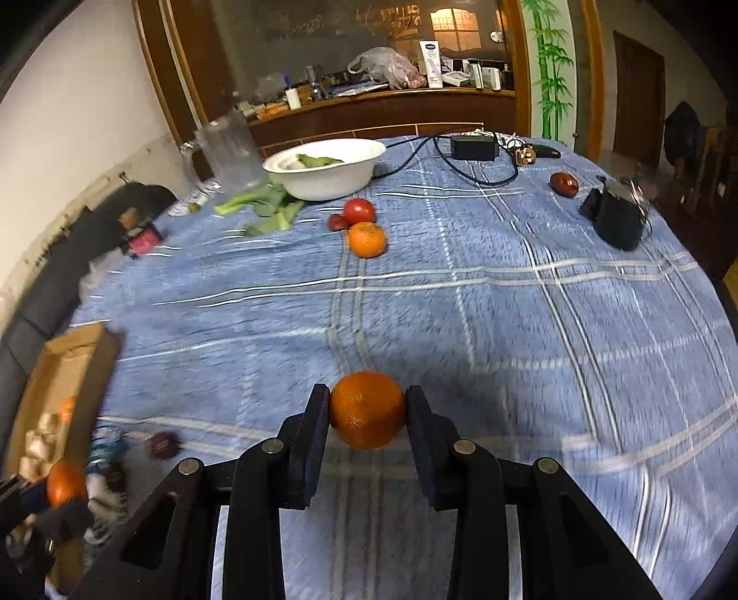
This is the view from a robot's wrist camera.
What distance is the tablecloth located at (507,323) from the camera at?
approx. 0.166 metres
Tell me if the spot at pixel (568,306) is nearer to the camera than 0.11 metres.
no
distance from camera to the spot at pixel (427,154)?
approx. 0.388 metres
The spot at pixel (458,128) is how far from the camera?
approx. 0.665 metres
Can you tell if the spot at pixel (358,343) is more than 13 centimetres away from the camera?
yes
